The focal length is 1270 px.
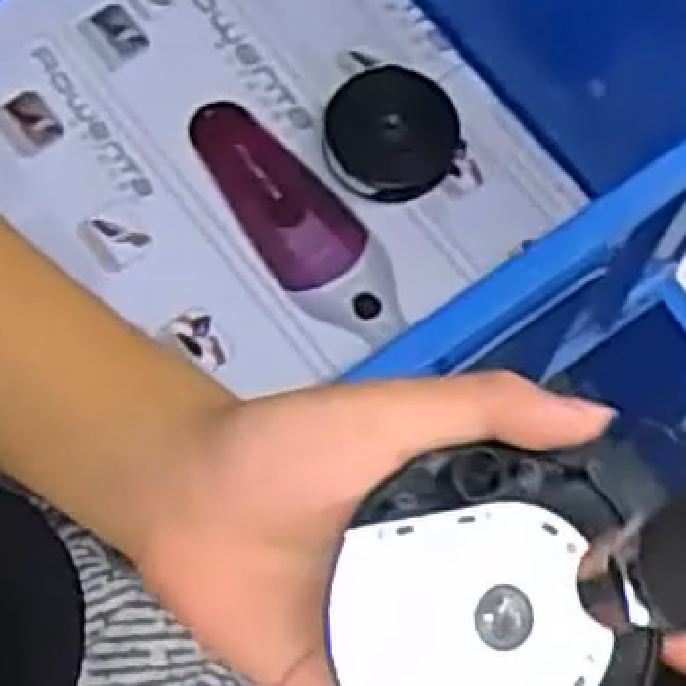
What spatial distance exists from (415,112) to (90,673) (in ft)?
1.713

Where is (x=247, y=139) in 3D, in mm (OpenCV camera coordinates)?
(-71, -150, 956)

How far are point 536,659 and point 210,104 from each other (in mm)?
701

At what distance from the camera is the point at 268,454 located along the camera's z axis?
0.338 metres

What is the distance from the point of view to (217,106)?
96.9 cm

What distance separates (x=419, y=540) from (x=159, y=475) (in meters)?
0.075

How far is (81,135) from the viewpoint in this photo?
3.139 feet

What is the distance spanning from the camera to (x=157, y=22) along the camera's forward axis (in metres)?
0.989

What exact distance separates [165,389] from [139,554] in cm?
4.8

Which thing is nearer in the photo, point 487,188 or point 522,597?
point 522,597

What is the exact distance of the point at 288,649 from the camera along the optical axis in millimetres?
351

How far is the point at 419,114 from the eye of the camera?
3.077ft

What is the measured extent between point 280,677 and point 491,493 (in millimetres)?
80

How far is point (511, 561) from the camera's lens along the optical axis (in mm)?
340

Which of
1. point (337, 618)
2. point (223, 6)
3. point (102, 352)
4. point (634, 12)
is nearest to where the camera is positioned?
point (337, 618)

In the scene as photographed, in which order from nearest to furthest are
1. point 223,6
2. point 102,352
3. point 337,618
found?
point 337,618 → point 102,352 → point 223,6

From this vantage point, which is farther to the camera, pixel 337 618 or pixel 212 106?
pixel 212 106

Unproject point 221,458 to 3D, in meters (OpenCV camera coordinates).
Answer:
(-0.033, 0.031, 0.342)

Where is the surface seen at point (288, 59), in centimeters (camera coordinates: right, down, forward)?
(-4.2, -21.4, 98.2)

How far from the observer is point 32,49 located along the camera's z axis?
3.200 ft

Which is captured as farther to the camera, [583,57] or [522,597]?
[583,57]

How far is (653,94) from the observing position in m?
0.886

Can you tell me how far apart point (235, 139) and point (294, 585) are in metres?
0.650
